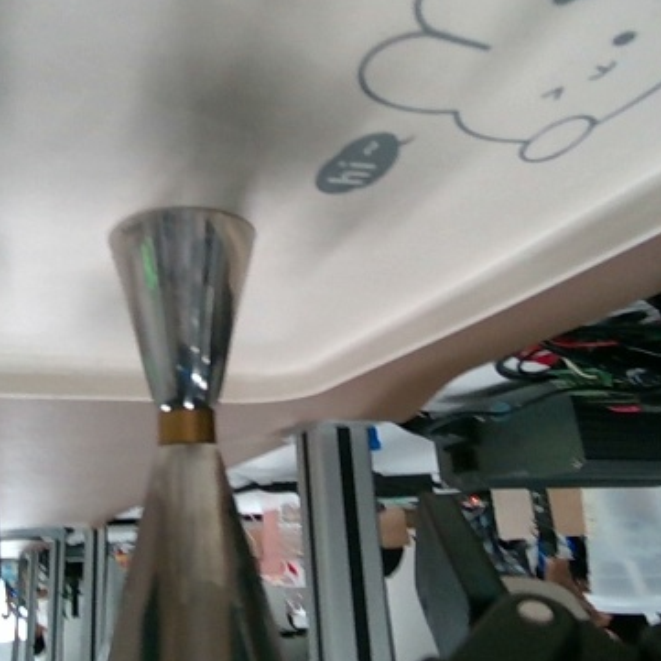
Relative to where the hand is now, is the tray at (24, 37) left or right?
left
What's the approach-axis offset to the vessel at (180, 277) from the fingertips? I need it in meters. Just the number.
0.022
